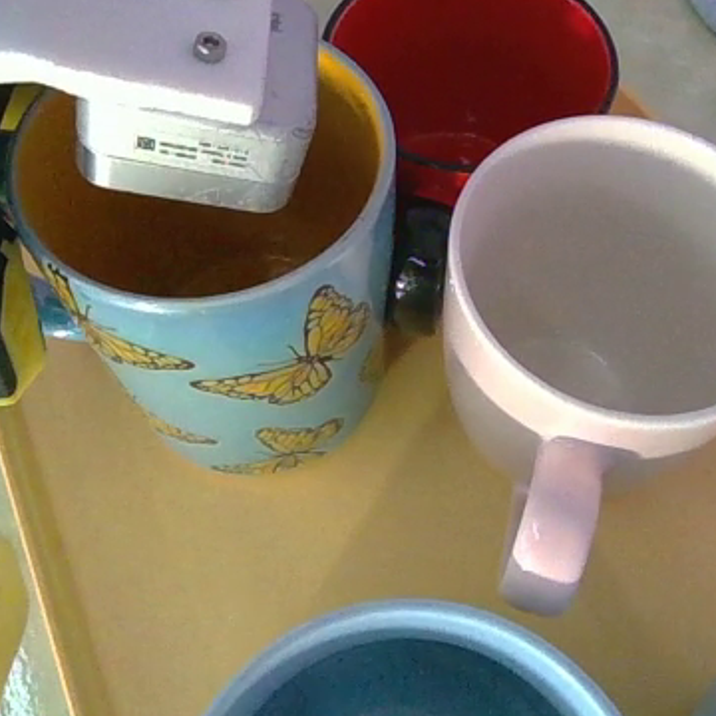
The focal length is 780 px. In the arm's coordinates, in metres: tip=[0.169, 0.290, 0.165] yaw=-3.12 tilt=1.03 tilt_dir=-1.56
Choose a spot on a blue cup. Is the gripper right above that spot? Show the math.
Blue cup: pixel (406, 689)
Going straight down, the gripper lands at: (402, 655)
Offset right in the image ≈ 0.001 m
Offset up in the image ≈ -0.004 m
Image right, in the arm's axes = (cos(yaw), sin(yaw)) = (cos(-3.12), sin(-3.12)) = (-1.000, -0.022)
Image up, in the arm's axes = (-sin(yaw), cos(yaw)) = (0.022, -1.000)
Move = offset right * image right + offset up * image up = 0.001 * (-1.000, -0.022) + (-0.004) * (0.022, -1.000) = (-0.001, 0.004) m
Goal = tip + move = (0.169, 0.290) + (-0.001, 0.004) = (0.168, 0.294) m
Distance to move = sqrt((-0.001)^2 + 0.004^2) = 0.004 m
Lined up (within 0.02 m)? 0.004 < 0.02, so yes
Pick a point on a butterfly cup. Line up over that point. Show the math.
Butterfly cup: pixel (249, 360)
Going straight down, the gripper lands at: (402, 655)
Offset right in the image ≈ -0.033 m
Offset up in the image ≈ 0.058 m
Image right, in the arm's axes = (cos(yaw), sin(yaw)) = (cos(-3.12), sin(-3.12)) = (-1.000, -0.022)
Image up, in the arm's axes = (-sin(yaw), cos(yaw)) = (0.022, -1.000)
Move = offset right * image right + offset up * image up = -0.033 * (-1.000, -0.022) + 0.058 * (0.022, -1.000) = (0.034, -0.057) m
Goal = tip + move = (0.169, 0.290) + (0.034, -0.057) = (0.203, 0.233) m
Distance to move = sqrt(0.034^2 + (-0.057)^2) = 0.066 m
Already lined up (within 0.02 m)? 0.066 >= 0.02, so no
